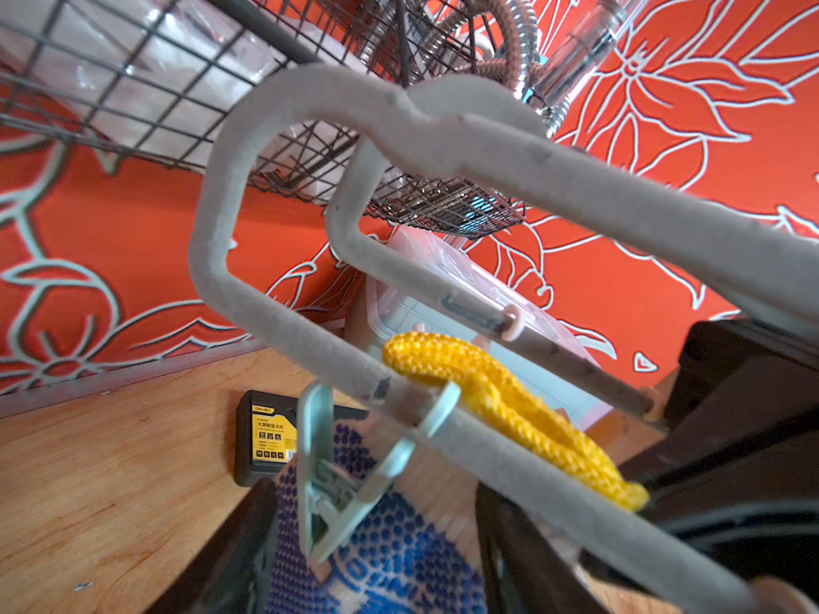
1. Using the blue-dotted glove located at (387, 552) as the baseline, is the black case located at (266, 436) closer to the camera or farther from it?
farther
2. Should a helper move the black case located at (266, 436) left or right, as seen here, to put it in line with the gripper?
right
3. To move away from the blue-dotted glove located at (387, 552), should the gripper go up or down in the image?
up
